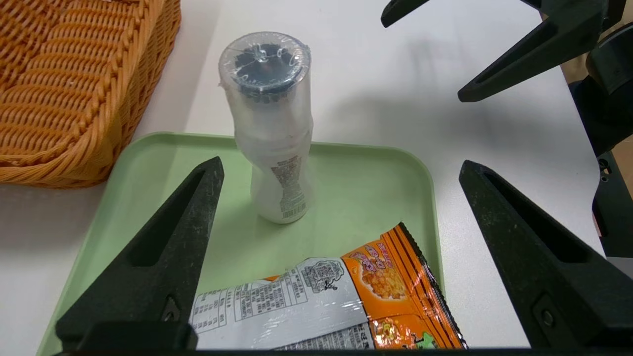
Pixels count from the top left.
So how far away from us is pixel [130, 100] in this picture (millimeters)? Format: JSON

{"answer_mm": 269}

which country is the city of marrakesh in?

marrakesh is in morocco.

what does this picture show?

a black gripper is over a green tray with a bottle and a snack packet on it, next to a woven basket on a white table.

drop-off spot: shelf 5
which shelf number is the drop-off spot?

shelf 5

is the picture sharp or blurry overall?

mostly sharp

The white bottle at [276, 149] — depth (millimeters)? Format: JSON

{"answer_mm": 159}

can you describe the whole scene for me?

a light green tray sits on a white table, holding a whitish bottle with a dark cap and an orange and silver snack packet. part of an orange-brown woven basket is at the upper left. black gripper fingers reach in from the sides, and more black gripper-like parts show at the upper right.

